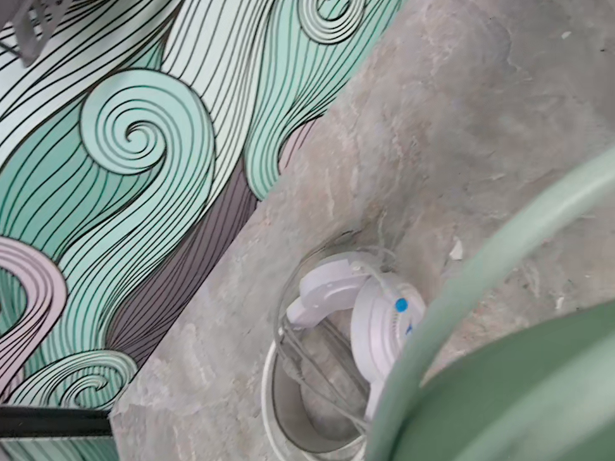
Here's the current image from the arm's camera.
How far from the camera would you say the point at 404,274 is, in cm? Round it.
47 cm
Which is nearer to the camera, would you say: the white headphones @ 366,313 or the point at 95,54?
the white headphones @ 366,313
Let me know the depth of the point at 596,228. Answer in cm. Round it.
35 cm
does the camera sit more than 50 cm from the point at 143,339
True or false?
true
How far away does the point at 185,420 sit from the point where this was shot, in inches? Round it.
25 in
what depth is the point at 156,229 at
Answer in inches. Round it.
26 in
